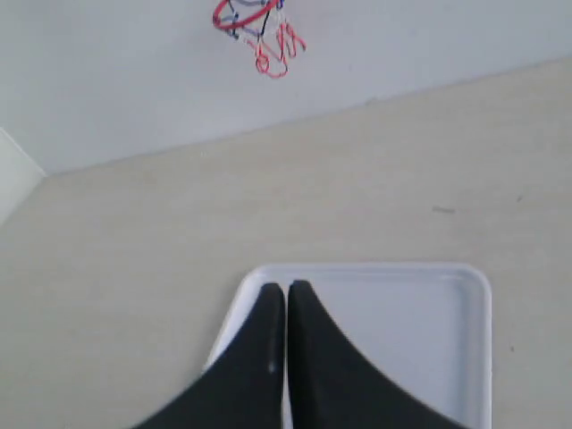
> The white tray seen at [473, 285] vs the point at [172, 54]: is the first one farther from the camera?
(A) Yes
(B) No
(B) No
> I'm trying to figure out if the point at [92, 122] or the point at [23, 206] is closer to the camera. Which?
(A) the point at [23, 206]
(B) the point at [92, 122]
(B) the point at [92, 122]
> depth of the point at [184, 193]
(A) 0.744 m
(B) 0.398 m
(A) 0.744 m
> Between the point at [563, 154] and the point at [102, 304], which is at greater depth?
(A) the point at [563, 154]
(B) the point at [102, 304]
(B) the point at [102, 304]
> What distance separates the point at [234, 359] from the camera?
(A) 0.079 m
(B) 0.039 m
(A) 0.079 m
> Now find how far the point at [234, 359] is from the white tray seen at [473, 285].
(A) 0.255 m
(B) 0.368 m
(B) 0.368 m
